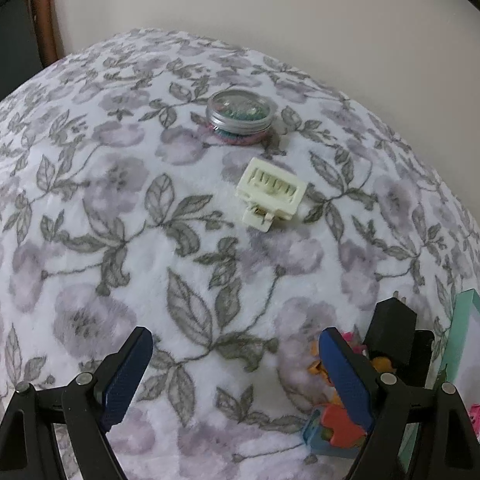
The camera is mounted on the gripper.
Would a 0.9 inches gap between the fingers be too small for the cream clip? yes
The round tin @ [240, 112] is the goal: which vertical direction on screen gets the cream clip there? up
